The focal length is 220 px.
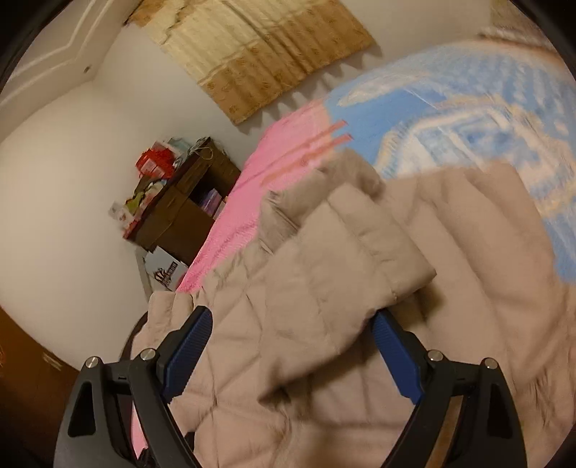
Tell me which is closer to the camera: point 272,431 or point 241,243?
point 272,431

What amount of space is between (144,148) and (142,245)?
115.6 cm

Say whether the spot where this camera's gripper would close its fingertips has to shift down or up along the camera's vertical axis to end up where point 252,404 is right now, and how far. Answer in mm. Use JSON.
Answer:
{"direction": "down", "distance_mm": 133}

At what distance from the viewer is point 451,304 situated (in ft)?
0.416

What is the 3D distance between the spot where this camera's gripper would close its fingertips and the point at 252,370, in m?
0.151

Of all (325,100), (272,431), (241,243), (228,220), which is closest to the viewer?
(272,431)

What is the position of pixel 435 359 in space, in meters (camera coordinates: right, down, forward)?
(0.055, 0.043, 0.064)

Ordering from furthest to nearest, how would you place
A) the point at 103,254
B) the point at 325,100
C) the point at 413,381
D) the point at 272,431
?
the point at 103,254
the point at 325,100
the point at 272,431
the point at 413,381

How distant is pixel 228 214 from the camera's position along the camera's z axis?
637mm

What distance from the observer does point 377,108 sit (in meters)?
0.497

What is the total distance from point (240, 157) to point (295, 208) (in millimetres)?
2269

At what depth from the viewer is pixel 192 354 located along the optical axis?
3.35 inches

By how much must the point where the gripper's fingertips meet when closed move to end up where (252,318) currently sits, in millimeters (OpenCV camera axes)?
(-53, 57, 154)

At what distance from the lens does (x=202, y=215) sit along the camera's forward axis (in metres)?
1.719

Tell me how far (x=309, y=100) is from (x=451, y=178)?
1995 mm

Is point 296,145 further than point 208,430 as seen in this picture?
Yes

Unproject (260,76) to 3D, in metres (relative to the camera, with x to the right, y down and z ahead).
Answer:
(-0.269, -1.497, 1.506)

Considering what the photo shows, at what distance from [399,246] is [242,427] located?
0.233 m

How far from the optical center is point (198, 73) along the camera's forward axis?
1470mm

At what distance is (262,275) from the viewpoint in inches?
12.15

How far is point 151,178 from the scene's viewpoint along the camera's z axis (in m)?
1.698

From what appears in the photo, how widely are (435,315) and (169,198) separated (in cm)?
176.5

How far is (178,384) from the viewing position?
0.067 metres

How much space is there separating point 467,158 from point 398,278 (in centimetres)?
27.1

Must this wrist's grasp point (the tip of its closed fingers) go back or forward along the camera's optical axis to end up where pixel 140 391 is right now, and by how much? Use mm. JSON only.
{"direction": "back", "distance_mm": 81}

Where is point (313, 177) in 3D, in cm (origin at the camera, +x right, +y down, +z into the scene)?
(2.6, -8.4, 25.5)

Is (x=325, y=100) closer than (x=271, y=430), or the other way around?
(x=271, y=430)
